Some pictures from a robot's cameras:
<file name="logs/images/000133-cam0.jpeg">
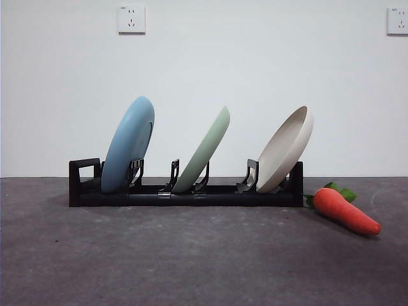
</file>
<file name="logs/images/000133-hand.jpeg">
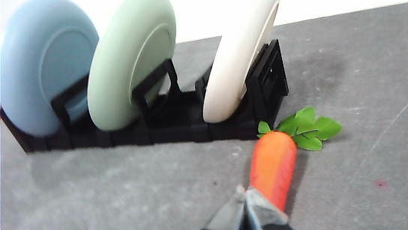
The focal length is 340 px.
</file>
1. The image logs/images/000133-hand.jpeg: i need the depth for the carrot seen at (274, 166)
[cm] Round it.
Around 30cm.
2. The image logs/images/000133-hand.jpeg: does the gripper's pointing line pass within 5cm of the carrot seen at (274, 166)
No
